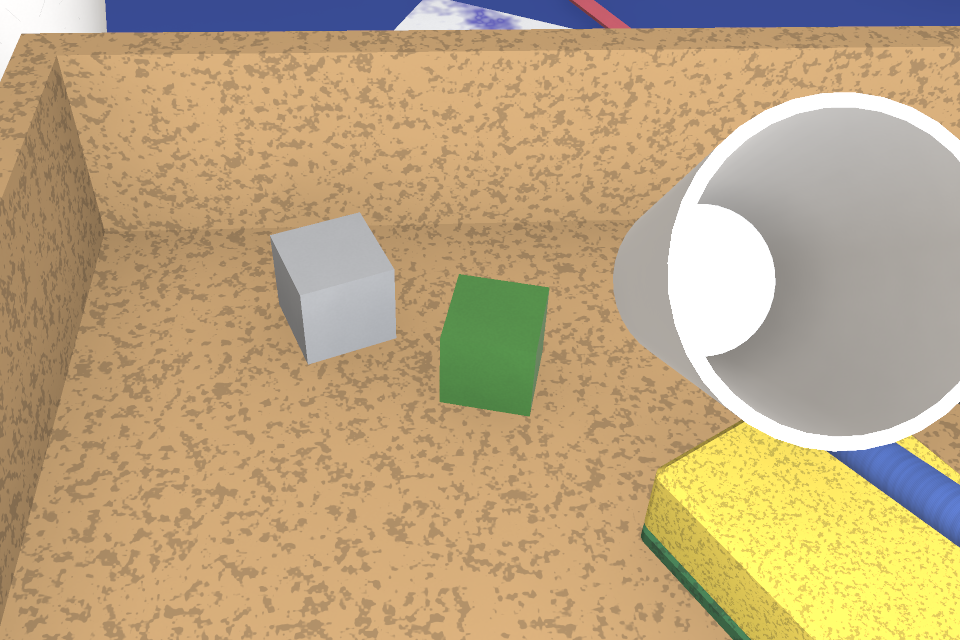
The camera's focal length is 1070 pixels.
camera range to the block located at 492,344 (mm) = 313
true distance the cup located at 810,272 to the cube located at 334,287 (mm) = 139
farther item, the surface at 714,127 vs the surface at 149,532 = surface at 714,127
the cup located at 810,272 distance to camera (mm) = 294
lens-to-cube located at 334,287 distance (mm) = 326
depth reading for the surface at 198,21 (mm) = 502
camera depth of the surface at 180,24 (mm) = 499
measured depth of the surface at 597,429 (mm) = 329
